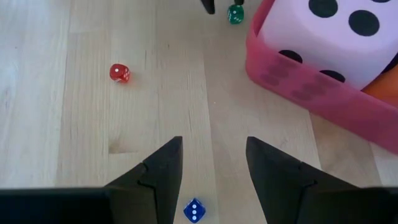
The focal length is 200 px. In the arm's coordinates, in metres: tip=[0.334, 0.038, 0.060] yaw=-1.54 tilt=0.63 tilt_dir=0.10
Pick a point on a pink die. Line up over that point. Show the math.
Pink die: at (336, 34)
Going straight down, the gripper lands at: (214, 155)
Gap right in the picture ≈ 0.074 m
Gap up in the picture ≈ 0.068 m
Picture right, in the arm's axes = (cos(yaw), sin(yaw)) = (cos(-1.54), sin(-1.54)) = (0.031, -1.000)
Picture up, in the arm's axes = (-sin(yaw), cos(yaw)) = (1.000, 0.031)
Move = gap right × picture right + gap up × picture up = 0.074 × (0.031, -1.000) + 0.068 × (1.000, 0.031) = (0.070, -0.072) m
New position = tip + move = (0.334, 0.038) + (0.070, -0.072) = (0.404, -0.034) m
Distance to move = √(0.070² + (-0.072)²) = 0.100 m
Lined up before the move (within 0.02 m)? 0.100 ≥ 0.02, so no
